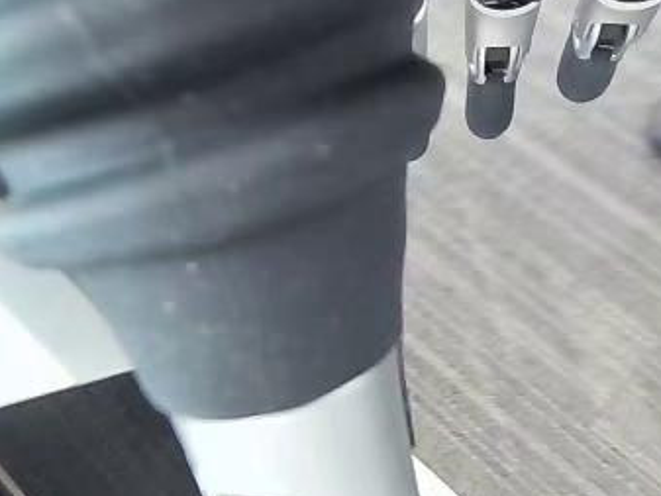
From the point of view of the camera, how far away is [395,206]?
6.9cm

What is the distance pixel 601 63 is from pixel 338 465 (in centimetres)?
14.7

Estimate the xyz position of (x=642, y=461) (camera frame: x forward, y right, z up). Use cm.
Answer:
(54.7, 29.9, -20.5)

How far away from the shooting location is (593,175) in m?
0.573

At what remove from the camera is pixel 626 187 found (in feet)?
1.836

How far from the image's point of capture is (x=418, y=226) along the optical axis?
2.136ft

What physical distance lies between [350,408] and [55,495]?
40.1 cm

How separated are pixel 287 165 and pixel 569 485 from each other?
62.5 centimetres

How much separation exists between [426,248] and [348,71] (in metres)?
0.599

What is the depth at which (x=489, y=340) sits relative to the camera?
2.010 ft

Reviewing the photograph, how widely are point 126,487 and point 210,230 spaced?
0.438 m

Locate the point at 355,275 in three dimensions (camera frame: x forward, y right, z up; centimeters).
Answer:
(6.4, 0.3, -0.3)

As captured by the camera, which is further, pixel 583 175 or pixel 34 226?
pixel 583 175

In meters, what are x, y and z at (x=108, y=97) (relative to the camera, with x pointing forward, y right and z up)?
(0.049, -0.018, 0.012)

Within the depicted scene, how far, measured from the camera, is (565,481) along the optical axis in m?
0.576

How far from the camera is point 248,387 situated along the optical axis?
6.2cm

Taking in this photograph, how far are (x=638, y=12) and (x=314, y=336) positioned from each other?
0.431 ft

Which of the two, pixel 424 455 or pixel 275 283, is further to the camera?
pixel 424 455

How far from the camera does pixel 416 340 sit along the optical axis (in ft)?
2.126

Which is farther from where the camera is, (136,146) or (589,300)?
(589,300)

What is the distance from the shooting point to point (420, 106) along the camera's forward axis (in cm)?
6.3
